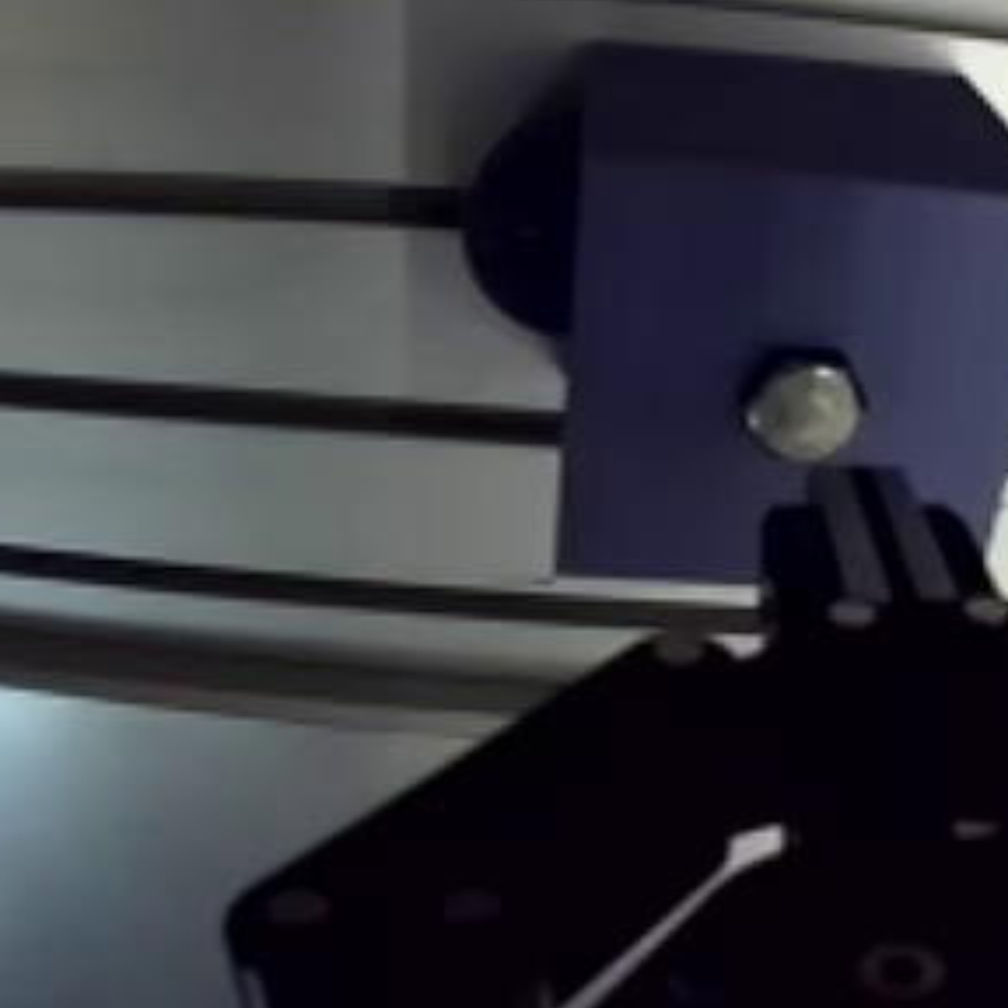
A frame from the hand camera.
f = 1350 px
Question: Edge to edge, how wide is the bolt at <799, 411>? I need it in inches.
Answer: 0.6 in.

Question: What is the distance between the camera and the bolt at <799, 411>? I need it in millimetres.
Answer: 206 mm.

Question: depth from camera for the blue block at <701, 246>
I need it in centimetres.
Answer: 19.7 cm.

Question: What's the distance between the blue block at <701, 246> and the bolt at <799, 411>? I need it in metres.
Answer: 0.030 m.

